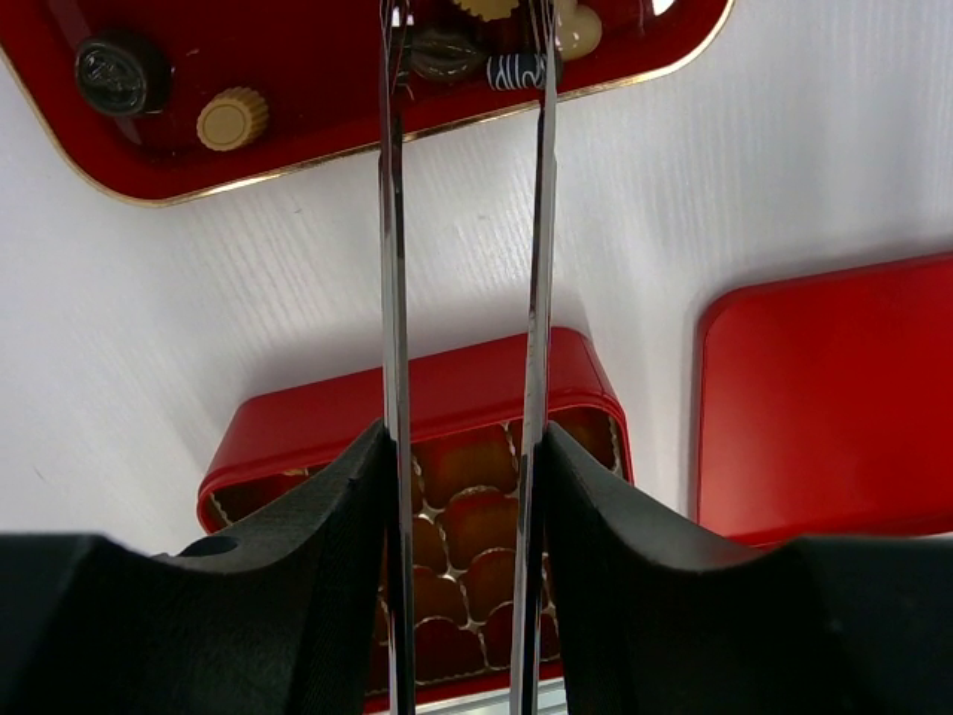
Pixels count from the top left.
Camera's view: is leftward or rightward the way to push the dark round so it ends up touching the tan heart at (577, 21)? Format: JSON
Answer:
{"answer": "rightward"}
To decrease the gap between the tan heart and the dark round by moving only the tan heart, do I sweep it left or right in the image? Format: JSON
Answer:
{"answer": "left"}
